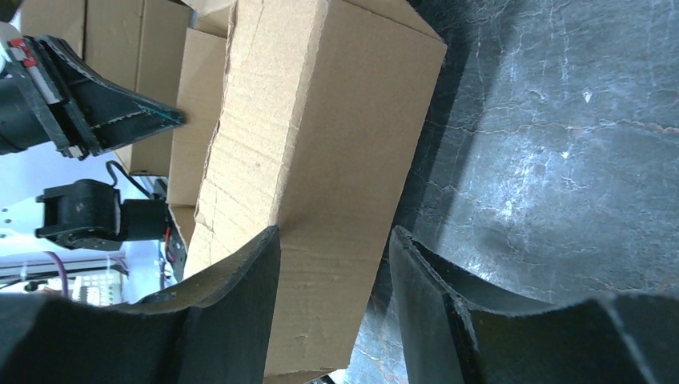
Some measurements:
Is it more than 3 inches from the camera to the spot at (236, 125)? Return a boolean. True
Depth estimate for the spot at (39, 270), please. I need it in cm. 72.4 centimetres
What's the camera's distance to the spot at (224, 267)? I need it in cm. 9.6 centimetres
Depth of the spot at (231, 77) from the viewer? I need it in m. 0.204 metres
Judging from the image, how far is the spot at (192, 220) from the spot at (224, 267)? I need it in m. 0.266 metres
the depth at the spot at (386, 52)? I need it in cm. 14.5 centimetres
